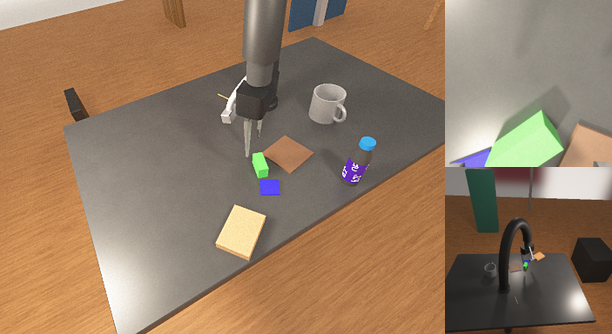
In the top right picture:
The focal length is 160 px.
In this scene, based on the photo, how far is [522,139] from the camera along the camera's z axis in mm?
122

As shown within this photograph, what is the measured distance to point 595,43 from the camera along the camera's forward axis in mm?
140

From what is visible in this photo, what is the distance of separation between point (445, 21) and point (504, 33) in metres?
0.052

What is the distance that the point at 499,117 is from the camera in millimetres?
153

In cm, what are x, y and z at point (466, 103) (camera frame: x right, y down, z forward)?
(-5.9, 1.9, 15.1)

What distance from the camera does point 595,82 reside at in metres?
0.146

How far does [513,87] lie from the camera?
0.484 feet

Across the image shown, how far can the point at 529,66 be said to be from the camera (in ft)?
0.472

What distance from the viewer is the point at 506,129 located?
0.155 meters

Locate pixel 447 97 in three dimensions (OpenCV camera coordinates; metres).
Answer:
(-0.077, 0.013, 0.150)

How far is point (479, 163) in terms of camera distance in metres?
0.157

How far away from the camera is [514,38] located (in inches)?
5.50

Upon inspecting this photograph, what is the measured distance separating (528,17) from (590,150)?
136mm

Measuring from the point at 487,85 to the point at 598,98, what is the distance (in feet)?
0.343

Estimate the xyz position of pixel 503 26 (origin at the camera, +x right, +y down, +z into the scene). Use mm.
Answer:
(-22, -50, 138)

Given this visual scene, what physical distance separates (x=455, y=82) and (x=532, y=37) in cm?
8.1
